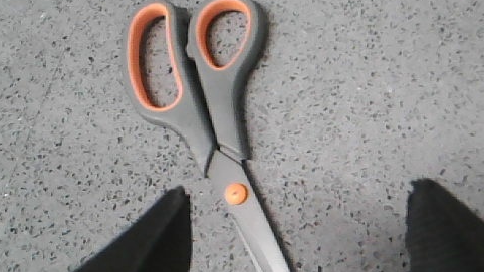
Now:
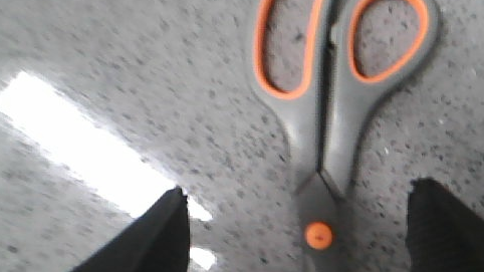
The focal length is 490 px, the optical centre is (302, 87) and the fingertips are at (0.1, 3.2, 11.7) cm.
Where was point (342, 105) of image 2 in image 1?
[213, 91]
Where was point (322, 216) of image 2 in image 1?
[233, 179]
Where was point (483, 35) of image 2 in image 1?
[300, 6]
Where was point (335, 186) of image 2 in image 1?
[236, 152]
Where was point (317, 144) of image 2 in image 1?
[207, 128]
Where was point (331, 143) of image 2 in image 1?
[217, 122]
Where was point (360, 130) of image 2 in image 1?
[236, 105]
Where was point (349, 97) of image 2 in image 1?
[215, 83]
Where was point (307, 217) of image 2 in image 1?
[222, 186]
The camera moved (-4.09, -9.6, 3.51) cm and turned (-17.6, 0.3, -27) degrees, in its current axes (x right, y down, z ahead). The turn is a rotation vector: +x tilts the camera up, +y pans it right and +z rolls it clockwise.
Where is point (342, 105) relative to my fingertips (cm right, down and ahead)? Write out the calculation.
Match in image 1: (213, 91)
Lens distortion: small
Corrected for the turn = (213, 91) rotated by (17.6, -0.3, 27) degrees = (250, -104)
Parallax in y = -104 - 105 = -209 px
Pixels from centre = -104 - 87 = -191 px
Depth = (focal length * move down - pixels from centre * move ahead) / parallax = (490 * (-9.6) - (-191) * 3.51) / (-209) = (-4704 - (-670.41)) / (-209) = -4033.59 / (-209) = 19.3 cm
Right of the camera = (x - centre x) * depth / focal length = (342 - 302) * 19.3 / 490 = 1.6 cm
Down from the camera = (y - centre y) * depth / focal length = (105 - 87) * 19.3 / 490 = 0.7 cm
From the fingertips = (right, down, depth) - fingertips = (1.6, 0.7, 19.3) - (0.1, 3.2, 11.7) = (1.5, -2.5, 7.6) cm
Between the fingers? no
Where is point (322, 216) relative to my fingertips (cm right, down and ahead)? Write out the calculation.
Match in image 1: (233, 179)
Lens distortion: small
Corrected for the turn = (233, 179) rotated by (17.6, -0.3, 27) degrees = (231, -9)
Parallax in y = -9 - 216 = -225 px
Pixels from centre = -9 - 87 = -96 px
Depth = (focal length * move down - pixels from centre * move ahead) / parallax = (490 * (-9.6) - (-96) * 3.51) / (-225) = (-4704 - (-336.96)) / (-225) = -4367.04 / (-225) = 19.4 cm
Right of the camera = (x - centre x) * depth / focal length = (322 - 302) * 19.4 / 490 = 0.8 cm
Down from the camera = (y - centre y) * depth / focal length = (216 - 87) * 19.4 / 490 = 5.1 cm
From the fingertips = (right, down, depth) - fingertips = (0.8, 5.1, 19.4) - (0.1, 3.2, 11.7) = (0.7, 1.9, 7.7) cm
Between the fingers? no
